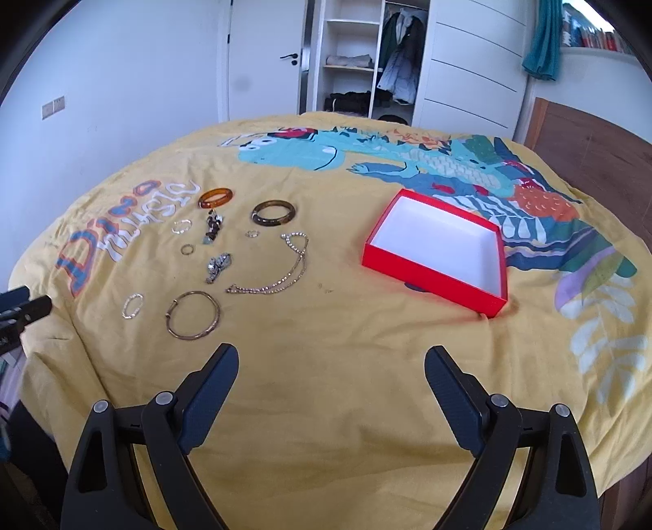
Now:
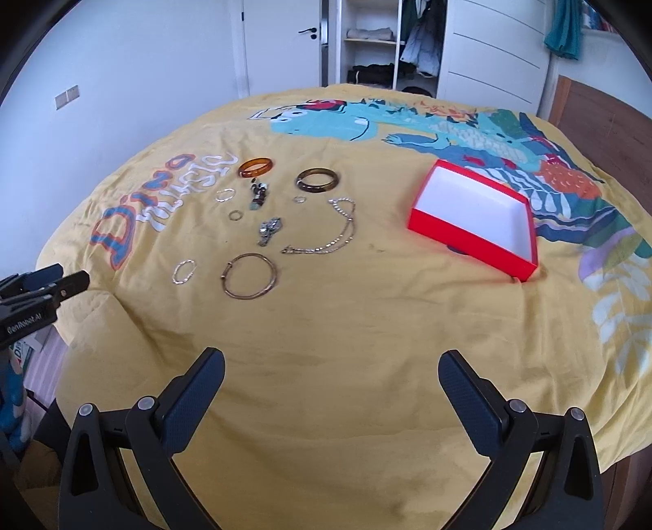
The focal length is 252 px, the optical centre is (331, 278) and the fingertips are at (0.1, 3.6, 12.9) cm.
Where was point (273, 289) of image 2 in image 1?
[215, 330]
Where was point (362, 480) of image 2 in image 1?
out of view
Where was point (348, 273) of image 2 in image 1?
[292, 316]
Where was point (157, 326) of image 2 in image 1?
[106, 364]
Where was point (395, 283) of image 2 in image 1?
[343, 328]
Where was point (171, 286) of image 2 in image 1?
[120, 321]
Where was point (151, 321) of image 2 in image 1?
[101, 358]
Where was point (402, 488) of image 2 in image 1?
out of view
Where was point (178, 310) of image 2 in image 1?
[124, 348]
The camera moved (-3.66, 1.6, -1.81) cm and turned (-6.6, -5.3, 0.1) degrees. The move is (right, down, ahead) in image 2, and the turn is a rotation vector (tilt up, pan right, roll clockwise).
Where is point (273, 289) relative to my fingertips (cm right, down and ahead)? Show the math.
In image 1: (215, 330)
Lens distortion: too large to triangulate
Depth ~ 28.3 cm
Right of the camera = (x - centre x) * depth / focal length = (273 - 331) * 28.3 / 252 = -6.5 cm
Down from the camera = (y - centre y) * depth / focal length = (289 - 278) * 28.3 / 252 = 1.2 cm
Offset = (right, down, depth) - fingertips = (-6.5, 1.2, 28.3) - (0.1, 3.6, 12.9) = (-6.6, -2.4, 15.4) cm
Is that point where the fingertips would close? no
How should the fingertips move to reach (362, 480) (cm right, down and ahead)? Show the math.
In image 1: out of view, so can't triangulate
Depth ~ 15.1 cm
Right of the camera ~ 2.4 cm
Down from the camera ~ 16.1 cm
Offset = (right, down, depth) - fingertips = (2.4, 16.1, 15.1) - (0.1, 3.6, 12.9) = (2.3, 12.5, 2.2) cm
Is that point where the fingertips would close? no
